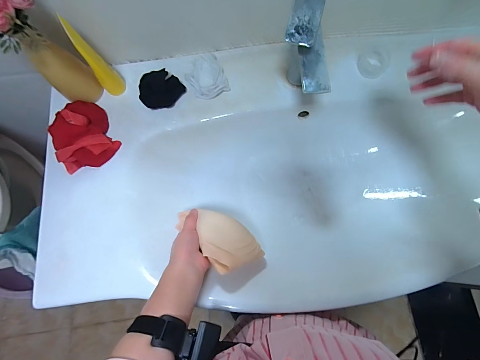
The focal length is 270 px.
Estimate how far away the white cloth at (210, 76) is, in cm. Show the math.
Opposite edges: (196, 56), (216, 97)
True size ≈ 8.8 cm
Apparent size = √((216 − 196)² + (97 − 56)²) = 46 px
Depth = focal length × true size ÷ apparent size = 270 × 8.8 ÷ 46 = 51.7 cm
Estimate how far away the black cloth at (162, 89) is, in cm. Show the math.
Opposite edges: (138, 89), (186, 89)
True size ≈ 9.3 cm
Apparent size = 186 − 138 = 48 px
Depth = focal length × true size ÷ apparent size = 270 × 9.3 ÷ 48 = 52.3 cm
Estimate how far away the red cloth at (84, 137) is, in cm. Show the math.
Opposite edges: (66, 104), (98, 167)
True size ≈ 12.9 cm
Apparent size = √((98 − 66)² + (167 − 104)²) = 71 px
Depth = focal length × true size ÷ apparent size = 270 × 12.9 ÷ 71 = 49.1 cm
